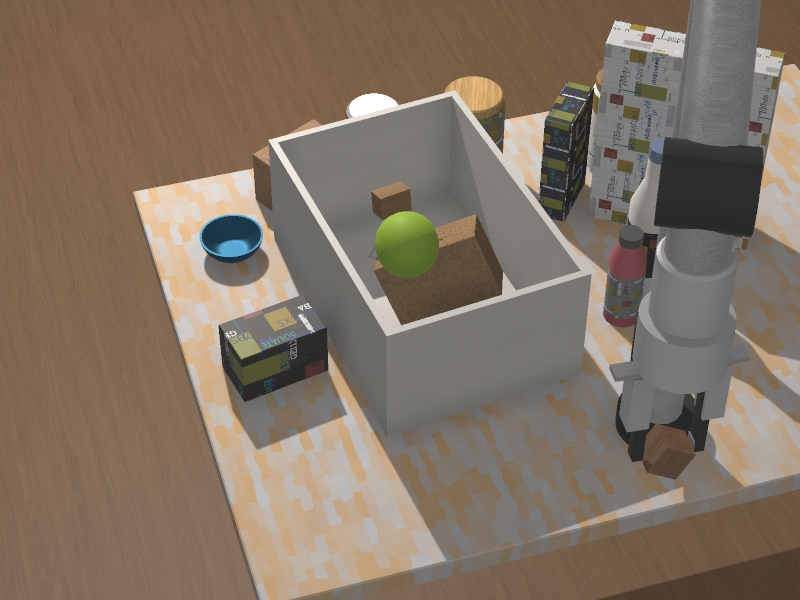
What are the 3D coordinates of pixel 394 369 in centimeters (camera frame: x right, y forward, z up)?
(-0.6, 205.2, -8.0)

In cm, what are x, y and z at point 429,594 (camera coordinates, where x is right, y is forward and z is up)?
(4.5, 274.6, -45.2)

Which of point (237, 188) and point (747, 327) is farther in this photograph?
point (237, 188)

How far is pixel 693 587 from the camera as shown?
2.76 meters

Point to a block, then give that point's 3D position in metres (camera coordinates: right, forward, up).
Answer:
[391, 200], at (-0.011, 2.220, 0.123)

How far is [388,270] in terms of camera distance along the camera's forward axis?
2.14 m

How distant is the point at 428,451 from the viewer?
2.11 m

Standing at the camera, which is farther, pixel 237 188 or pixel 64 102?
pixel 64 102

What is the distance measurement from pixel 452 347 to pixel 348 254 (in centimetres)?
33.2

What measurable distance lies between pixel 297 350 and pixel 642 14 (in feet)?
6.35

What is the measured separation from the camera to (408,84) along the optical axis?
3668mm

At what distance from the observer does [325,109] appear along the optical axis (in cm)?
360.8

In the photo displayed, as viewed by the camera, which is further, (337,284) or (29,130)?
(29,130)

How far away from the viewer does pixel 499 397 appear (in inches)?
85.30

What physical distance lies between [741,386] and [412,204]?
522mm

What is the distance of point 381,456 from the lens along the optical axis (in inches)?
82.90

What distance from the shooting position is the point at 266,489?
206.9cm

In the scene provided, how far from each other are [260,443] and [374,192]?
0.35m
